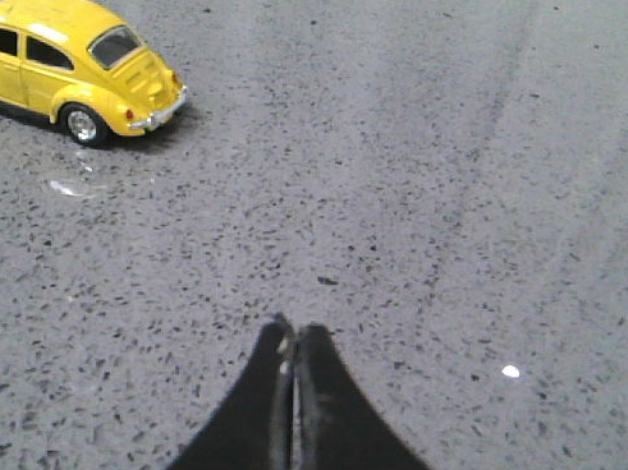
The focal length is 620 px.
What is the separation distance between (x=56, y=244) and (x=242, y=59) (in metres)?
0.153

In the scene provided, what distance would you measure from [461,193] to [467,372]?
0.086m

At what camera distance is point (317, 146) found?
0.255 meters

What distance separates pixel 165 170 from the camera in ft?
0.746

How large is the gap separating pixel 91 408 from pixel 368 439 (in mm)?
96

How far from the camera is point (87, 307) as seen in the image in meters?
0.174

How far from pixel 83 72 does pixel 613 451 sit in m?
0.200

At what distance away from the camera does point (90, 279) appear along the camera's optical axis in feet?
0.597

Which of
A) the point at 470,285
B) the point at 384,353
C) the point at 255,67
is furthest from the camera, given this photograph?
the point at 255,67

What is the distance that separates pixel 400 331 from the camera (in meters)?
0.184

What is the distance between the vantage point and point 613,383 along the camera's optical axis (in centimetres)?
18.1

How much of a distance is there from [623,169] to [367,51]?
0.456ft

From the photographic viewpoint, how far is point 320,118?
27.2 cm

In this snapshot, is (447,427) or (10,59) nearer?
(447,427)

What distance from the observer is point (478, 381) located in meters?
0.174

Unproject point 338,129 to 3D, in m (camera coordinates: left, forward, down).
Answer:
(-0.010, 0.267, -0.045)

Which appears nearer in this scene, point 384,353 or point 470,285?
point 384,353

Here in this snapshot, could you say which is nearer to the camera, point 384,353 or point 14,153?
point 384,353

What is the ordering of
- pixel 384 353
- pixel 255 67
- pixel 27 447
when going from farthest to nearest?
1. pixel 255 67
2. pixel 384 353
3. pixel 27 447

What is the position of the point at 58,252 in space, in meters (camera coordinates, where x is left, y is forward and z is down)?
(0.077, 0.188, 0.005)

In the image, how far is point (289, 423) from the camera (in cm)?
8.8

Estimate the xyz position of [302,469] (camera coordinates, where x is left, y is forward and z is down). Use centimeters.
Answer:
(0.2, 9.4, 3.4)

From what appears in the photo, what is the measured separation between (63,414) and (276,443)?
0.092 meters
